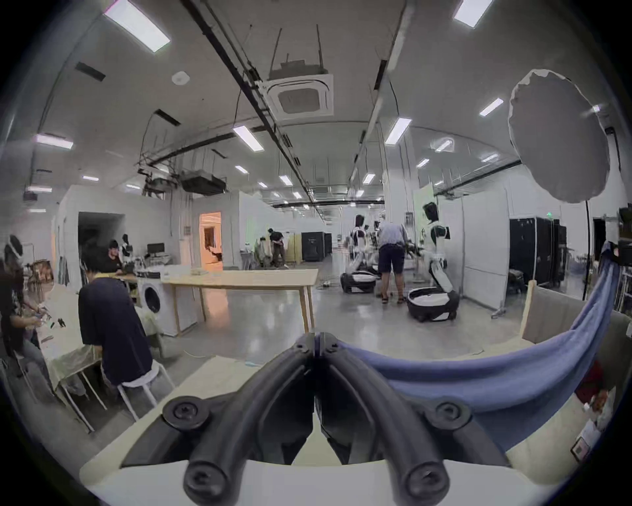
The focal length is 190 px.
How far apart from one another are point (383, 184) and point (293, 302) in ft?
15.373

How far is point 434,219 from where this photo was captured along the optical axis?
2105 mm

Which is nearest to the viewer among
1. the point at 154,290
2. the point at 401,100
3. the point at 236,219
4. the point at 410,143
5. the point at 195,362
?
the point at 195,362

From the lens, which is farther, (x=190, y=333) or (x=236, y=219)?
(x=236, y=219)

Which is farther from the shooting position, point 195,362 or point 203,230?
point 203,230

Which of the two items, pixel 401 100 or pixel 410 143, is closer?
pixel 401 100

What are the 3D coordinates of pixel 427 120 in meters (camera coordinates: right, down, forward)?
(3.669, -4.382, 4.414)

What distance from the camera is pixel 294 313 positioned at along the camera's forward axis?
2.771 metres

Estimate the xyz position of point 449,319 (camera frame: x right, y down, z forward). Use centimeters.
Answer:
(178.5, 87.9, 199.3)

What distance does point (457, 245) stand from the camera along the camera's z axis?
277.8cm

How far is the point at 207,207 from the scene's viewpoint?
6461 mm

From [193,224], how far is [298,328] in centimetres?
677.7

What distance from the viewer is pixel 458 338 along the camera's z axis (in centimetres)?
153.6

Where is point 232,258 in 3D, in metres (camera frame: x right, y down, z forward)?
(-3.119, 0.164, 6.522)

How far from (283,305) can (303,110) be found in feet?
11.000

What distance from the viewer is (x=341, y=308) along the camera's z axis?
288.5 cm

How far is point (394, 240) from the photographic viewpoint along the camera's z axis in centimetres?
255.9

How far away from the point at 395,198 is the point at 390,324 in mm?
4303

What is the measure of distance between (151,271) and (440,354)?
3.274m

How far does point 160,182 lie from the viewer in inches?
193.89

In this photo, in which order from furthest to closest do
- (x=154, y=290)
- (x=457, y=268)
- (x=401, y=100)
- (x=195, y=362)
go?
(x=401, y=100), (x=457, y=268), (x=154, y=290), (x=195, y=362)

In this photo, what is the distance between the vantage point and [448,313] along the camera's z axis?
6.415 feet

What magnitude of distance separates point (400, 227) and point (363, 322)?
5.006ft
